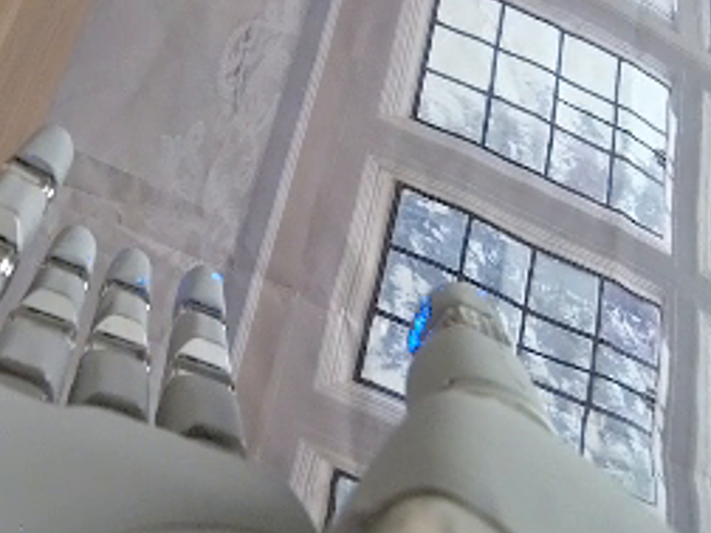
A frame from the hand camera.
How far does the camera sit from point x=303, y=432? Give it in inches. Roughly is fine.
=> 19 inches from the camera.
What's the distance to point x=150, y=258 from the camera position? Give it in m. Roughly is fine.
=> Depth: 0.47 meters.
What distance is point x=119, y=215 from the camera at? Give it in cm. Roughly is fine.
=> About 47 centimeters.
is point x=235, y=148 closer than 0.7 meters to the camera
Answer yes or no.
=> Yes
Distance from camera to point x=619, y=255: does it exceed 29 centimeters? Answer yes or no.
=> Yes
